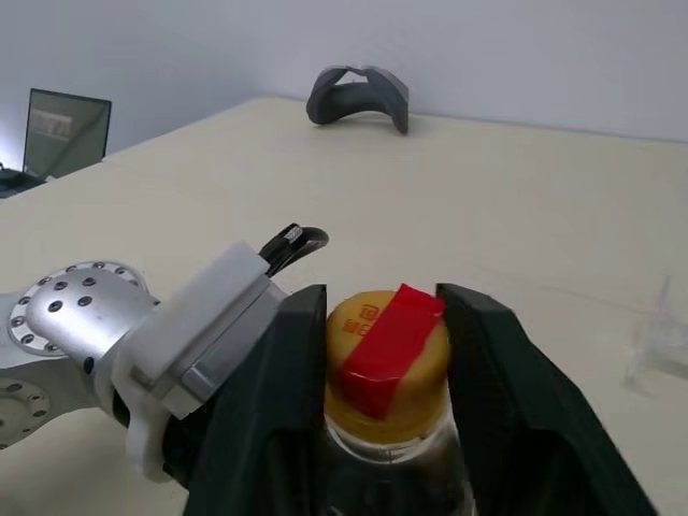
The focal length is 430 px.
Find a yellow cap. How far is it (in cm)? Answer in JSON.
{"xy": [419, 400], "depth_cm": 8.1}
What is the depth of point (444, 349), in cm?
8.4
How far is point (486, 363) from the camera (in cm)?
6.9
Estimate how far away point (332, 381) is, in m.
0.083
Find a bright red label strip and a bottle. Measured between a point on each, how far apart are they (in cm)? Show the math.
Bright red label strip: pixel (376, 366), depth ~ 8.0 cm
Bottle: pixel (392, 450), depth ~ 9.0 cm
Offset in the image plane ~ 2.1 cm
Depth offset = 9.0 - 8.0 = 1.0 cm
Straight-line distance = sqrt(offset in the image plane**2 + depth offset**2) = sqrt(2.1**2 + 1.0**2) = 2.3 cm
